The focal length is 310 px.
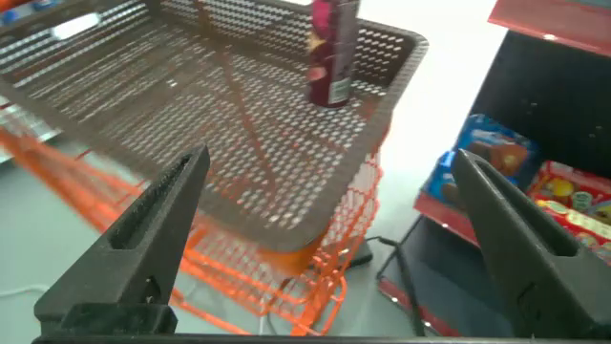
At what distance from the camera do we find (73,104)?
1.437 ft

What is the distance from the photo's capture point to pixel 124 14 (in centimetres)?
55.9

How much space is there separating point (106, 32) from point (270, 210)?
1.567 feet

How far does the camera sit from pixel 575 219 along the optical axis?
21.17 inches

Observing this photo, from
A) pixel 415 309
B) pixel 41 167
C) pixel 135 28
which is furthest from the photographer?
pixel 415 309

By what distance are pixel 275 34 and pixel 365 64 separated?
157 millimetres

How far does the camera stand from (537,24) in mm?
358

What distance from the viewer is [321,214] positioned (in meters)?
0.242

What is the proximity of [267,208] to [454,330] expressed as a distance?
2.968 ft

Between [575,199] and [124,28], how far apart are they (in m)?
0.918

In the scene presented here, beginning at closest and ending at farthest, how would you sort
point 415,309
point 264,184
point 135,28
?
point 264,184, point 135,28, point 415,309

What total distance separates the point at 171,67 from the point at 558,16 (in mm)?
526

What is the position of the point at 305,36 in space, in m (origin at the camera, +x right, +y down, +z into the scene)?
(-0.001, -0.216, 0.482)

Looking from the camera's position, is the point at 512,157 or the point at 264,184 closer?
the point at 264,184

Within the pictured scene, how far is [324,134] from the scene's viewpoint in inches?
15.67

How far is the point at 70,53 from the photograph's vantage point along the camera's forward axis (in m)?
0.501

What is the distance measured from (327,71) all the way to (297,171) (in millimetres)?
126

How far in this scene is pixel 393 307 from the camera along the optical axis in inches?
40.46

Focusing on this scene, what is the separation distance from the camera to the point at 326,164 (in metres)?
0.367

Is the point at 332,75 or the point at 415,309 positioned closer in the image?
the point at 332,75

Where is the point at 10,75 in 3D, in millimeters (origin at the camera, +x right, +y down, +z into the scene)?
(-428, -146, 446)

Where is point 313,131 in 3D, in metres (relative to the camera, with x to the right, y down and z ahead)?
(0.010, -0.057, 0.402)

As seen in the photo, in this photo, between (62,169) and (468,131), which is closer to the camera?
(62,169)
